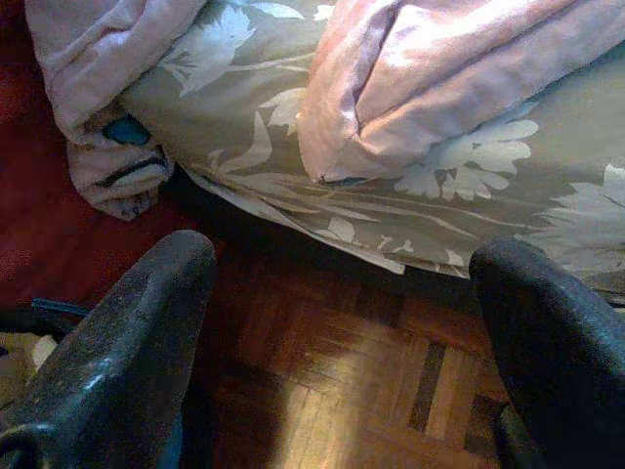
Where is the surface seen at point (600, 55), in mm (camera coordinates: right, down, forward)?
(158, -97, 209)

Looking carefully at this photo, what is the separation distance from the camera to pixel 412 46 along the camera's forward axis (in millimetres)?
216

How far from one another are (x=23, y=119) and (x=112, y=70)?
154 mm

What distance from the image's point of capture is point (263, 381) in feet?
2.084

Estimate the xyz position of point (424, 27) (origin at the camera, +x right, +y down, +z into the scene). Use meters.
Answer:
(0.064, -0.115, 0.217)

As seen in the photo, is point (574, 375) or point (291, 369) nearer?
point (574, 375)

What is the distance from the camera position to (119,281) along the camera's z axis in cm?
7.5

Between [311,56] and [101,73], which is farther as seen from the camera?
[101,73]

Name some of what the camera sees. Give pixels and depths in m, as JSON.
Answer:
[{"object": "wooden floor", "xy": [392, 390], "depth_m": 0.578}]

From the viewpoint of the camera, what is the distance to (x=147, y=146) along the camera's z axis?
46.5 cm

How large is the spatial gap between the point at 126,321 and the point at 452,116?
8.63 inches

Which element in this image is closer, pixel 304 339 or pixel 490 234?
pixel 490 234

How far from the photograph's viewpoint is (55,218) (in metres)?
0.472

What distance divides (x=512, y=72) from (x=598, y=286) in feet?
0.724

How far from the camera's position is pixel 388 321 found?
0.622 metres

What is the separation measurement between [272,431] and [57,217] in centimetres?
42.8

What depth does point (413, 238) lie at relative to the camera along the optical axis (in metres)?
0.369

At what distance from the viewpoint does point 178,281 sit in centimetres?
7.7
